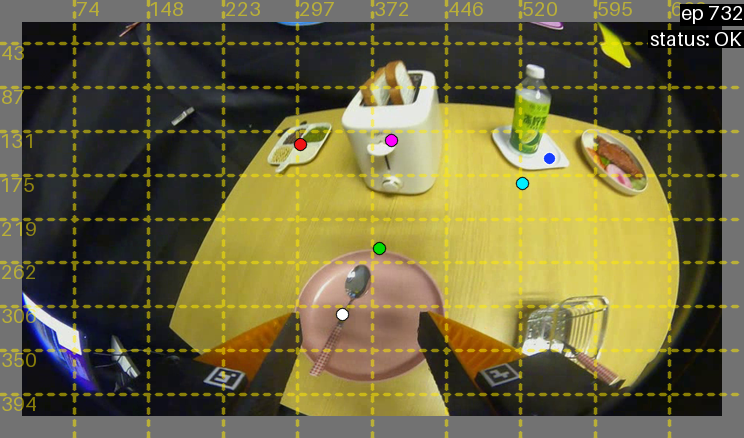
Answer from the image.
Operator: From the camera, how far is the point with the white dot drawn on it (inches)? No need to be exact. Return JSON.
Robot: {"estimate_in": 12}
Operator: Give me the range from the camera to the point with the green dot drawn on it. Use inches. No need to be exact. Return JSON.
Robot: {"estimate_in": 14}
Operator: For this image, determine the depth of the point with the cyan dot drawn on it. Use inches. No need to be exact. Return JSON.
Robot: {"estimate_in": 14}
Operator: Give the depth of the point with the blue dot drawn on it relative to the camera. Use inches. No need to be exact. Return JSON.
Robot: {"estimate_in": 14}
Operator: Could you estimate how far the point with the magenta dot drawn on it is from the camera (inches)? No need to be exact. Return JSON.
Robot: {"estimate_in": 12}
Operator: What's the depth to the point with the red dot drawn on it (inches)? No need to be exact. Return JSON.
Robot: {"estimate_in": 22}
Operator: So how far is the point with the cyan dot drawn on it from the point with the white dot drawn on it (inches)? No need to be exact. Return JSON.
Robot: {"estimate_in": 15}
